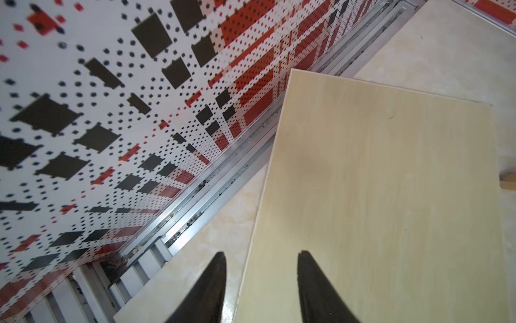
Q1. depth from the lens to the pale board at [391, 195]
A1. 240 millimeters.

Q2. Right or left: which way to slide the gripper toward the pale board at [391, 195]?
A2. Right.

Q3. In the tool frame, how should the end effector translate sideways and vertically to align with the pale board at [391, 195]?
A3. Right: 174 millimeters and down: 60 millimeters.

